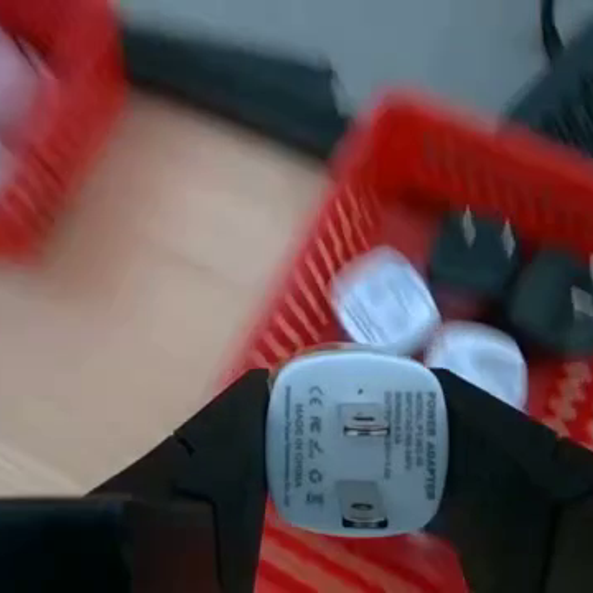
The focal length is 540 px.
> Teleop here, how wide is the white charger at pixel (354,419) so I can set the jaws?
(A) 18mm
(B) 28mm
B
> How far away does the white charger at pixel (354,419) sit from the point where this was shot?
(A) 49mm
(B) 83mm
B
